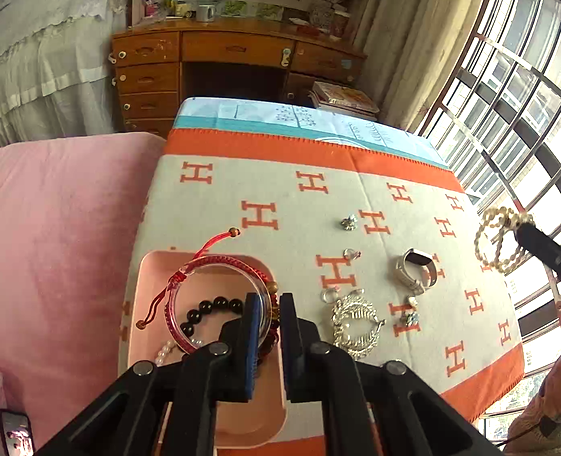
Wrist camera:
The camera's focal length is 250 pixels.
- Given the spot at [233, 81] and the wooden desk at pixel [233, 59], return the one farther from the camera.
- the spot at [233, 81]
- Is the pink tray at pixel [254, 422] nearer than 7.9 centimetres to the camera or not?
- no
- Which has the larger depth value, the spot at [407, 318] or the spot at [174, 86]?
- the spot at [174, 86]
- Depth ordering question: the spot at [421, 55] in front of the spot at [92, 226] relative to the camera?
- no
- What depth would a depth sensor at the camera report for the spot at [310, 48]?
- approx. 89.1 centimetres
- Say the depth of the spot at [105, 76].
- approx. 82.7 centimetres
